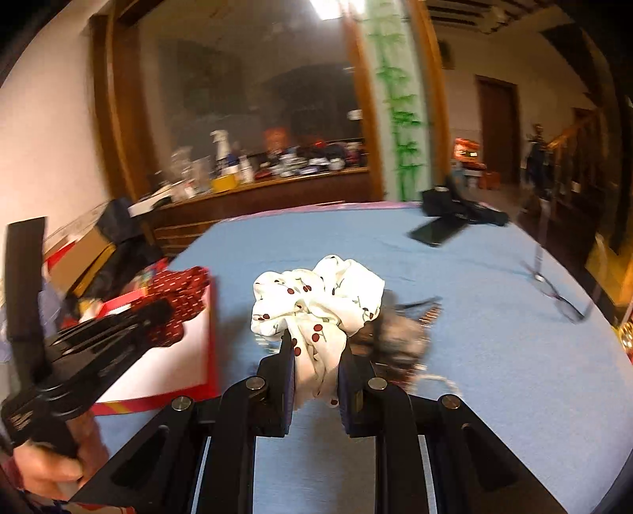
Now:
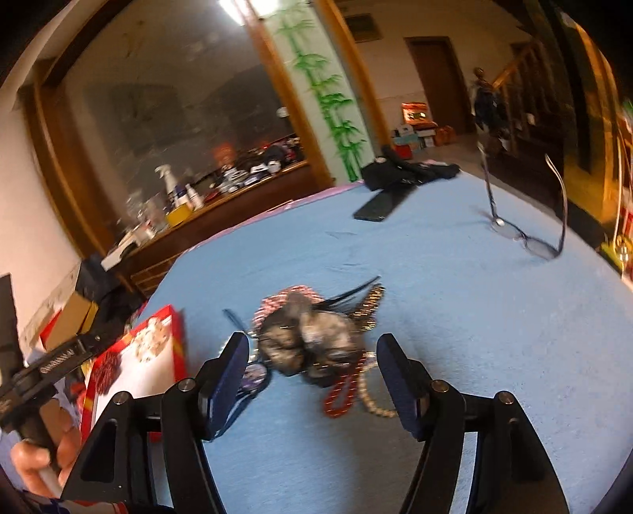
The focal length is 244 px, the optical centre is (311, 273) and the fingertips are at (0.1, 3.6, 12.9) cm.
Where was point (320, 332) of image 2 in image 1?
[396, 334]
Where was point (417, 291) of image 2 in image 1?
[462, 320]
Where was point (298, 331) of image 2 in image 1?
[378, 328]
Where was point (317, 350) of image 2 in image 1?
[387, 350]
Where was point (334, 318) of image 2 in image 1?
[410, 323]
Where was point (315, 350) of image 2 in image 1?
[386, 350]
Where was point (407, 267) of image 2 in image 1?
[455, 296]
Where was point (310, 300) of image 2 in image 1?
[393, 301]
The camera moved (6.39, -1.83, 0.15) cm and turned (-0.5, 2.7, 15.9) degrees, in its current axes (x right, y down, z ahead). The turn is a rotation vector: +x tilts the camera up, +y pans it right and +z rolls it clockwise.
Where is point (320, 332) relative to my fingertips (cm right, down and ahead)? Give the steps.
Match in image 1: (396, 334)
Lens distortion: too large to triangulate
Depth ≈ 18.5 cm
Right of the camera = (x - centre x) × depth / focal length = (320 - 311) × 18.5 / 244 = 0.7 cm
Down from the camera = (y - centre y) × depth / focal length = (332 - 273) × 18.5 / 244 = 4.5 cm
Offset = (right, down, depth) - fingertips = (0.7, 4.5, 18.5) - (0.1, 3.6, 12.9) = (0.6, 0.9, 5.6) cm
Would the fingertips close on that exact spot? no
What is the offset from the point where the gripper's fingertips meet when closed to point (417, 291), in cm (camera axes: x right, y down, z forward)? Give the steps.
Match in image 1: (462, 320)
Lens distortion: too large to triangulate
Depth ≈ 26.9 cm
Right of the camera ≈ 12.5 cm
Down from the camera ≈ 2.2 cm
Offset = (right, down, depth) - fingertips = (12.5, 2.2, 26.9) - (0.1, 3.6, 12.9) = (12.4, -1.4, 14.0) cm
Would the fingertips close on that exact spot? no
